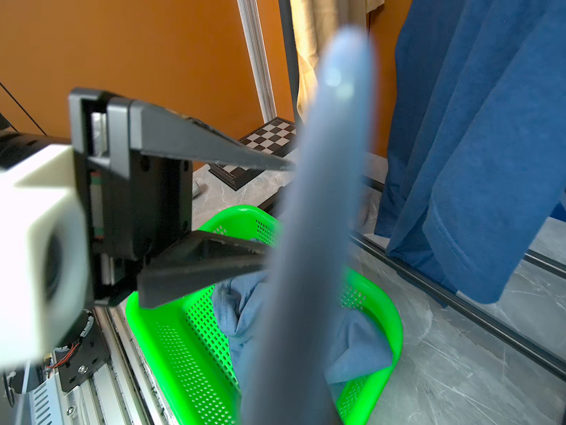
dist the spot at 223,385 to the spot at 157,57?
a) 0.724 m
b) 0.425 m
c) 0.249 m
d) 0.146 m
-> a)
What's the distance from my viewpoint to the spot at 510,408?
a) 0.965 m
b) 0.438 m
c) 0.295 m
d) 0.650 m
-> c)
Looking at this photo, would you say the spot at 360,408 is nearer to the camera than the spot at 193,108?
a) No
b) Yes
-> b)
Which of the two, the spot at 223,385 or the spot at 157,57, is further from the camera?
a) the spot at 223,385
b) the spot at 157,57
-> b)
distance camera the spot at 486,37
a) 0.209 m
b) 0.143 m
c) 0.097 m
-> b)
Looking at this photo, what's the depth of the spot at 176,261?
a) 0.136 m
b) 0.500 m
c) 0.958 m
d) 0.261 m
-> a)
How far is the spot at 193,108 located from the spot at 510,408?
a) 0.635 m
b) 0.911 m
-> b)
